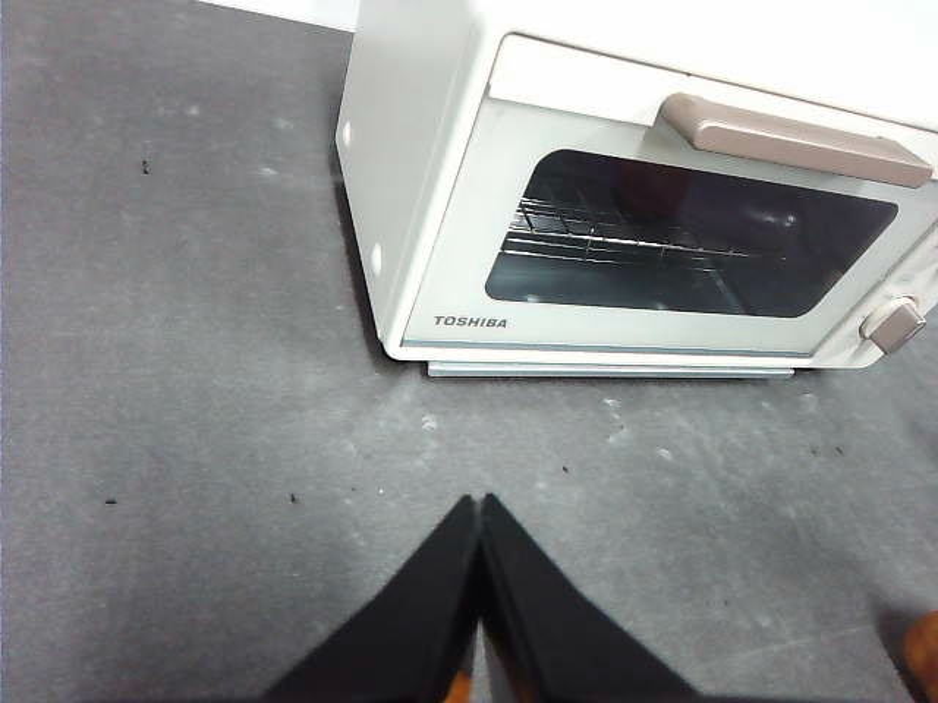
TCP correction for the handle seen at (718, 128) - 3.5 in to the right, 2.4 in up.
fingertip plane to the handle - 6.4 in.
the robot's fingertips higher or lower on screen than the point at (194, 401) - Lower.
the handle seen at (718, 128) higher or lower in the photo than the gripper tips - Higher.
